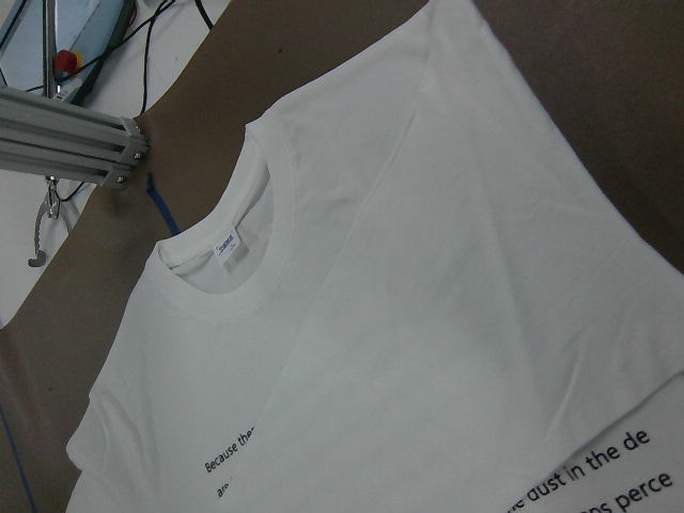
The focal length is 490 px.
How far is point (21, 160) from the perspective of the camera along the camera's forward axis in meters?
0.415

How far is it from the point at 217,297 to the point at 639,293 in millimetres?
319

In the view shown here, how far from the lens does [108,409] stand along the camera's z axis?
1.683 ft

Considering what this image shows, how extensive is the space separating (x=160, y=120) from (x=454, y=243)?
1.033 ft

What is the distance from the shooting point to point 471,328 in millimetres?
313

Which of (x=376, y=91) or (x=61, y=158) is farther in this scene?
(x=61, y=158)

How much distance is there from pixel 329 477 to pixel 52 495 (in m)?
0.398

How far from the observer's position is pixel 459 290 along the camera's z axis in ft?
1.042

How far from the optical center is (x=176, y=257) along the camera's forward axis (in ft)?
1.512

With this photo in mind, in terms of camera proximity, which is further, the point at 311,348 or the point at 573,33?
the point at 311,348

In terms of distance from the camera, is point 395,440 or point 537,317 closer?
point 537,317

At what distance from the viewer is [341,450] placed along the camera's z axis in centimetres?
36.3

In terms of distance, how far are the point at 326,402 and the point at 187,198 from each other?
0.226m

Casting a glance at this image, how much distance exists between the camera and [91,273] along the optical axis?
1.751 ft

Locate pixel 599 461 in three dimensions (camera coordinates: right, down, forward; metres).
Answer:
(0.142, 0.114, 0.273)

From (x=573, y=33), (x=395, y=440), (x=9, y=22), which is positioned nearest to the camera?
(x=573, y=33)

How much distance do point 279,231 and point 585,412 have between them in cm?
24.8

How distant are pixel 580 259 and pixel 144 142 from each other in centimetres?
39.4

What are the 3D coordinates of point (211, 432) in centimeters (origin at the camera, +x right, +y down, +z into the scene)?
(-11.6, 15.6, 43.4)

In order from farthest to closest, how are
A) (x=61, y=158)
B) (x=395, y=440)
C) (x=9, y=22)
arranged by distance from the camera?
(x=9, y=22), (x=61, y=158), (x=395, y=440)

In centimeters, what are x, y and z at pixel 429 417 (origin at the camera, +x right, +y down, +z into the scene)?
(5.7, 10.8, 32.7)

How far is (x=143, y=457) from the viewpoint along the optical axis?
1.579ft

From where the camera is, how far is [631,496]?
10.44 inches
